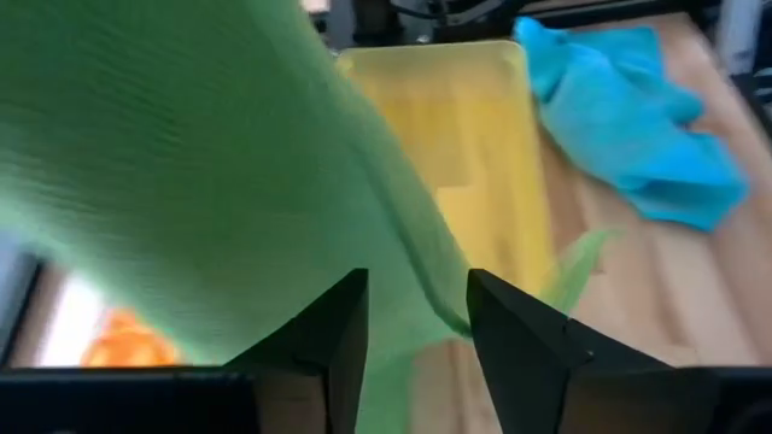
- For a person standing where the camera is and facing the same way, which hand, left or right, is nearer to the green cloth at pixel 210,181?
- left
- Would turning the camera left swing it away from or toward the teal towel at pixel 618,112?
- away from
